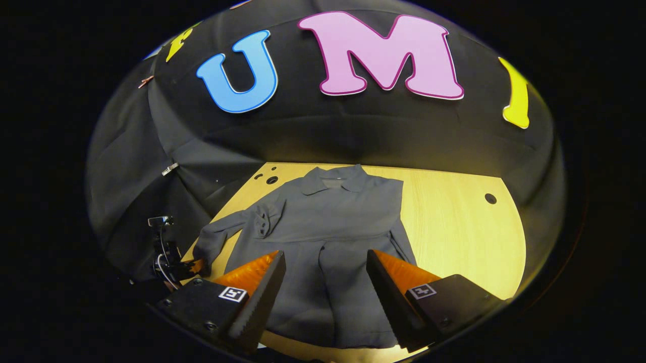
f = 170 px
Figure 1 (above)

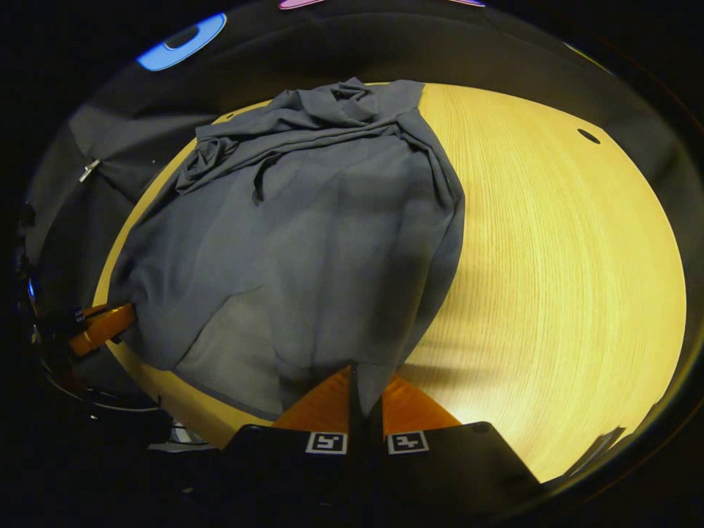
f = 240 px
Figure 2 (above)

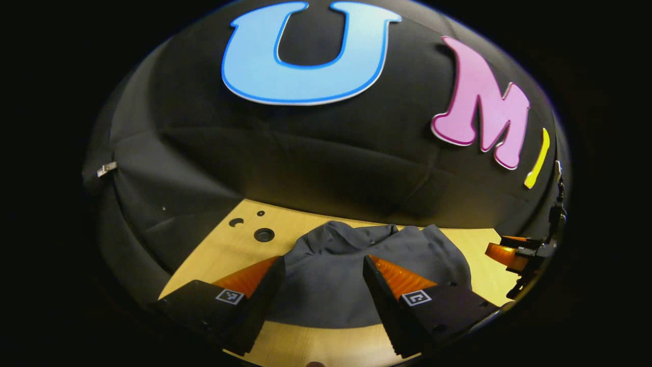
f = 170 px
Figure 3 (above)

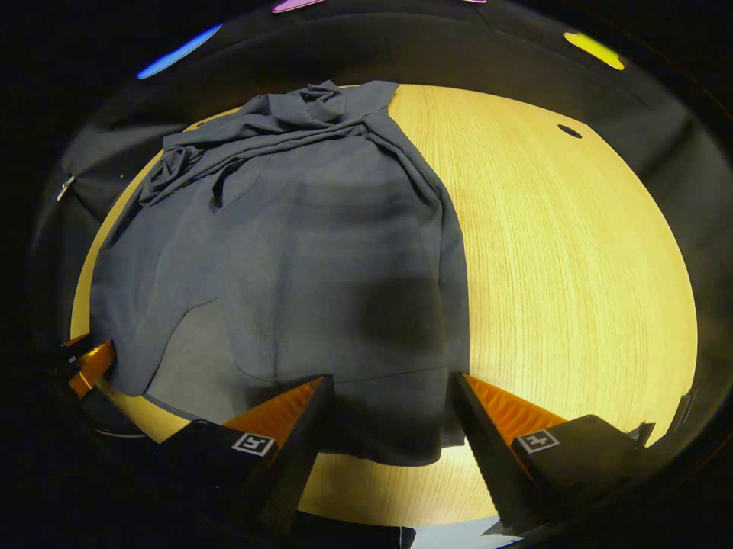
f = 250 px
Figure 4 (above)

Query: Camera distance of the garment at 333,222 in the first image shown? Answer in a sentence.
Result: It's 0.421 metres away.
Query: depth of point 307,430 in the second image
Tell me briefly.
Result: Depth: 0.072 metres.
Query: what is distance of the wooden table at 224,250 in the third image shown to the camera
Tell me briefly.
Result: About 0.319 metres.
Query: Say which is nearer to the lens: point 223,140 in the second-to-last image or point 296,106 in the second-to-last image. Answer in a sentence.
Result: It looks like point 296,106 in the second-to-last image is nearer.
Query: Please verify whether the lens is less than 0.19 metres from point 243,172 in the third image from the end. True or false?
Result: False.
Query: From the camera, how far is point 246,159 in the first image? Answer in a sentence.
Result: It's 0.784 metres away.
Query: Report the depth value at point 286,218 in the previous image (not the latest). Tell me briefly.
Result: Close to 0.467 metres.
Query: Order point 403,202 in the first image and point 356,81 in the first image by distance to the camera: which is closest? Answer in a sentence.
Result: That's point 356,81 in the first image.
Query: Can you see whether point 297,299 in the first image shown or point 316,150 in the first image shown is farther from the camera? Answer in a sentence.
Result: Point 316,150 in the first image shown sits farther back.
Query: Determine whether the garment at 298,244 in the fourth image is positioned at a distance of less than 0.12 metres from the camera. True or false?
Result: False.
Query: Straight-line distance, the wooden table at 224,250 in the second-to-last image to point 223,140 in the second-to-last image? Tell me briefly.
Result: 0.297 metres
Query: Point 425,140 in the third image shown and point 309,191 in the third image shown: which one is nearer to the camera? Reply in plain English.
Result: Point 425,140 in the third image shown, by the look of it.
